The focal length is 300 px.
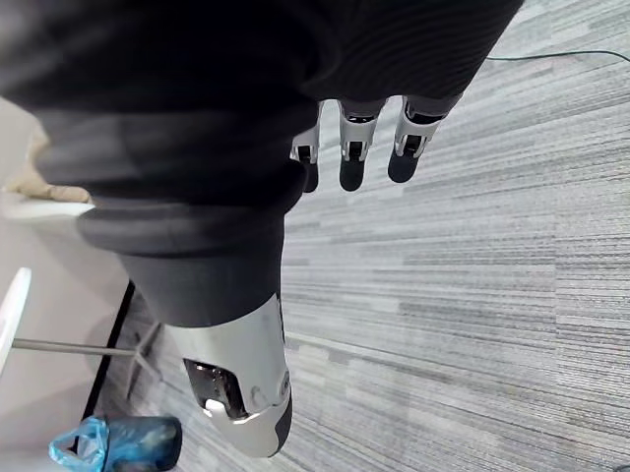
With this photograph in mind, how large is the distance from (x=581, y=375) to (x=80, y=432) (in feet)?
4.601

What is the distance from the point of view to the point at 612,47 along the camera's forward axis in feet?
1.868

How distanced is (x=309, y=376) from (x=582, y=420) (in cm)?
54.4

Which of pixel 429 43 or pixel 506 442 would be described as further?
pixel 506 442

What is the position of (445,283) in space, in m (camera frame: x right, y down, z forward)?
(0.294, 0.078, 0.637)

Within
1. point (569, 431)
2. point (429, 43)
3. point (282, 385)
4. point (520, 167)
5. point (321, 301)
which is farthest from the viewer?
point (321, 301)

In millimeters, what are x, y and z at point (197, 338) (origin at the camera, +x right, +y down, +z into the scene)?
(-24, 20, 64)

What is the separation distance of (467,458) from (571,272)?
372 mm

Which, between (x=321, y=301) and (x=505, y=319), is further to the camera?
(x=321, y=301)

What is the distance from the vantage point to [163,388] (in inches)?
48.24

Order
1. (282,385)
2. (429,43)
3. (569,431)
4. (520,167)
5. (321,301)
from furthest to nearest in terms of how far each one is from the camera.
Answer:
(321,301), (520,167), (569,431), (282,385), (429,43)

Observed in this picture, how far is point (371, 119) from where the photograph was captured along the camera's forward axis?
0.136 meters

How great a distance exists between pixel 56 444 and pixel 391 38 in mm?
1382

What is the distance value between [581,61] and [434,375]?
719mm

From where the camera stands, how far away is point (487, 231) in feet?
2.027

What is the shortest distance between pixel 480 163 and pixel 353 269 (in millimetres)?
391

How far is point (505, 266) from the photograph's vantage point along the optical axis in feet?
1.894

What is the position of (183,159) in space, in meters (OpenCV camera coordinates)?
(-0.019, -0.014, 0.045)

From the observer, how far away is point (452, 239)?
2.159 feet

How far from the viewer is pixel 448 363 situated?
58.2 centimetres

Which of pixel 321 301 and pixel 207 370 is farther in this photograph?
pixel 321 301

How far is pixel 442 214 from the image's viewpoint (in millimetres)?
690

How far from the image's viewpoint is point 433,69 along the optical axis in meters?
0.072
